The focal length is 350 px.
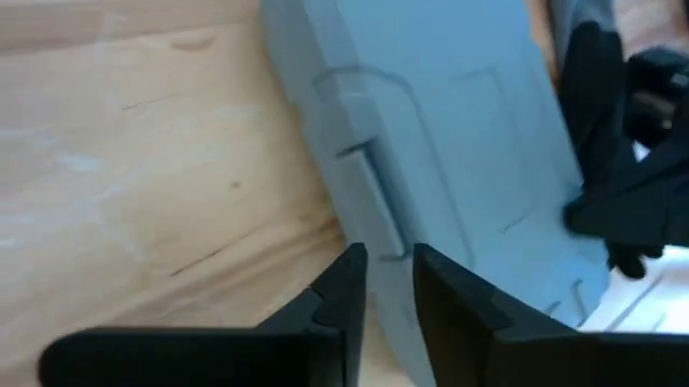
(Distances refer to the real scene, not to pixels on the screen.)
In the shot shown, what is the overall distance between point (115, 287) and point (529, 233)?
0.17m

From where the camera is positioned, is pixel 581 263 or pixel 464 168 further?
pixel 581 263

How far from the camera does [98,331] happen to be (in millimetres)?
36

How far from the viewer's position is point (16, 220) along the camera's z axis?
11.0cm

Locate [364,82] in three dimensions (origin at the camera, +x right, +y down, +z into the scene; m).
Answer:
(0.006, -0.040, 0.120)

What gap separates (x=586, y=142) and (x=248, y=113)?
0.715 feet

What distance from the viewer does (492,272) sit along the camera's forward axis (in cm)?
14.1

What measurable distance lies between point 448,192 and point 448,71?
0.159 feet

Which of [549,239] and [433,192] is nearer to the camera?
[433,192]

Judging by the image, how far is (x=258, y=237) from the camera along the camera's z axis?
0.15 metres

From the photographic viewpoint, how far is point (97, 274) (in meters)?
0.12

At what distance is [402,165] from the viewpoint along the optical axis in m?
0.12

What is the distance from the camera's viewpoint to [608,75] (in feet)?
0.77

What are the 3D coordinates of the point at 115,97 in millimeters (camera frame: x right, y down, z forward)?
(-84, -37, 126)

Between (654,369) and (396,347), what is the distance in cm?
13.3

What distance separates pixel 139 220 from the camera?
0.414ft

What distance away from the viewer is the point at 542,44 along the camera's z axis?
10.18 inches

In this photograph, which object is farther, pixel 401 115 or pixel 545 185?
pixel 545 185

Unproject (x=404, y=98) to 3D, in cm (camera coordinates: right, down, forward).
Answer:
(2.1, -3.6, 12.7)

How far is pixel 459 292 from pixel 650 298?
34.5 cm

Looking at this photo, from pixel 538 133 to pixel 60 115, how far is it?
0.637 ft
